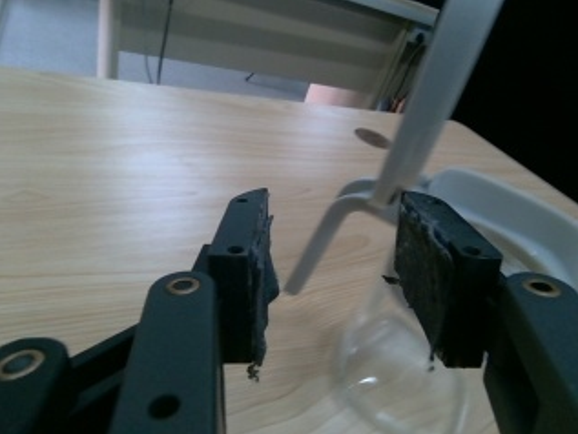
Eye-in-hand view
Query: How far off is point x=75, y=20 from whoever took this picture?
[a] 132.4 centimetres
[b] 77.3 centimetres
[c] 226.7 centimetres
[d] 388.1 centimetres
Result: c
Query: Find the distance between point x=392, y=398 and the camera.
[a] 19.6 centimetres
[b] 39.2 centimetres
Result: a
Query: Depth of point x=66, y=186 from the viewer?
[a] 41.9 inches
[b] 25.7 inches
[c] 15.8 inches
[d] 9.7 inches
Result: d
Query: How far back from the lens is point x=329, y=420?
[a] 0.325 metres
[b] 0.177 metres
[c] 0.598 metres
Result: b
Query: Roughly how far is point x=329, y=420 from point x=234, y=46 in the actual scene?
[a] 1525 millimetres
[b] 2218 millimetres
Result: a
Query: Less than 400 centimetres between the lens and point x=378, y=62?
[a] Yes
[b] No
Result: a
